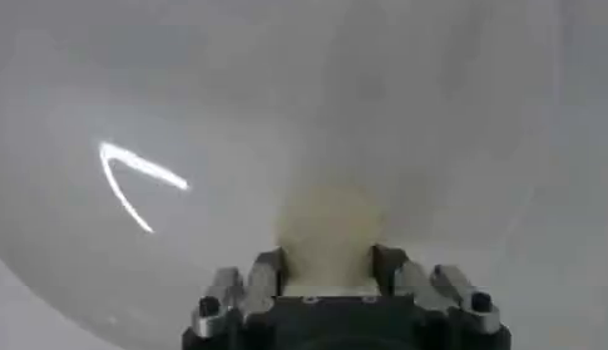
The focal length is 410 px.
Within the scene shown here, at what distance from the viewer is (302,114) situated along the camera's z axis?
0.733 ft

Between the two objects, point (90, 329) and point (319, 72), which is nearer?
point (319, 72)

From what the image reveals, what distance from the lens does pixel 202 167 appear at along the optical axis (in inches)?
8.97

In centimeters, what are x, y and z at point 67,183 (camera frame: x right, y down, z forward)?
(-12.9, 0.5, 22.3)

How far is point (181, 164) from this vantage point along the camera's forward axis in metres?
0.227

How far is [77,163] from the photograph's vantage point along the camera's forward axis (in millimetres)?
221

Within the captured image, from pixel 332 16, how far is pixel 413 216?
0.122 m

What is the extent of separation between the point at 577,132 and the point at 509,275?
9.7 cm

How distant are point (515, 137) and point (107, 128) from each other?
0.731ft

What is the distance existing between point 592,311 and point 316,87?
0.783ft

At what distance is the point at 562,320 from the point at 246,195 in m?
0.226

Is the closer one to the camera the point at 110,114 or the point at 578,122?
the point at 110,114

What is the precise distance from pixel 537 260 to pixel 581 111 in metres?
0.096

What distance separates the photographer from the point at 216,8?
8.12 inches

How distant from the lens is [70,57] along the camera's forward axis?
0.206m

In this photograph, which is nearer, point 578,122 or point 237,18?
point 237,18

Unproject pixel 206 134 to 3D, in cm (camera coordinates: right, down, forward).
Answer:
(-5.3, -2.2, 22.3)

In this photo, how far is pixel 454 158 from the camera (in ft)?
0.761

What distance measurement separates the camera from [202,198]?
232 millimetres

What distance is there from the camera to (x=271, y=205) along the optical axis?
0.233 meters

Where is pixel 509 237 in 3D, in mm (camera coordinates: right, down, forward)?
(126, 38, 249)
